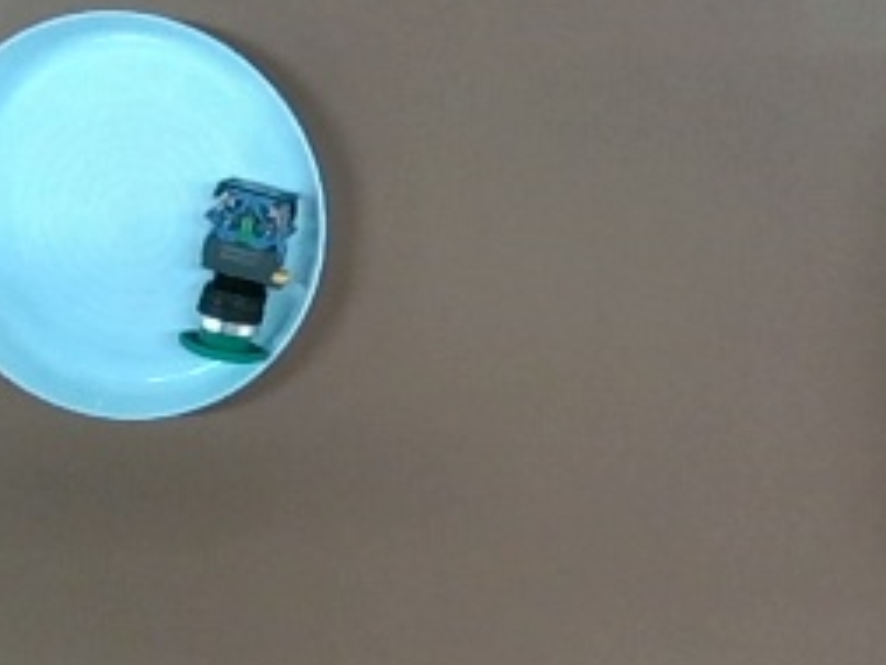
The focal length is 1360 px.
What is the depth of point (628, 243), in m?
0.61
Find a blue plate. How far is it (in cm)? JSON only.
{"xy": [85, 141], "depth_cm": 61.4}
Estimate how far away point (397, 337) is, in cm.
62.6
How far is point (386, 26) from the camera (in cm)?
60.3
